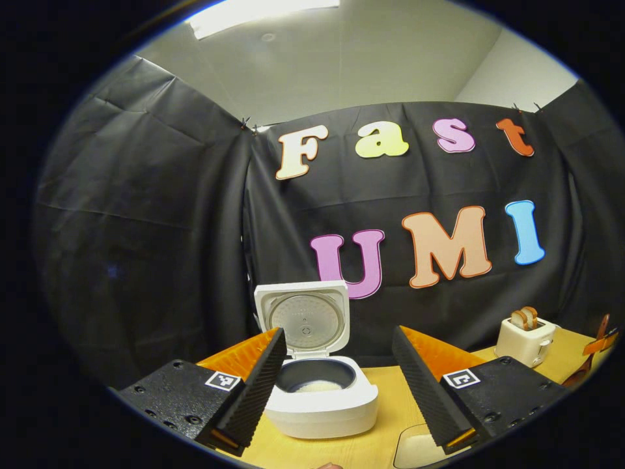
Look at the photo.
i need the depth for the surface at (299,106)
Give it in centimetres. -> 110 cm
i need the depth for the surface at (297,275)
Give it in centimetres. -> 86 cm
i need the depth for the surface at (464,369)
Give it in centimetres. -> 6 cm
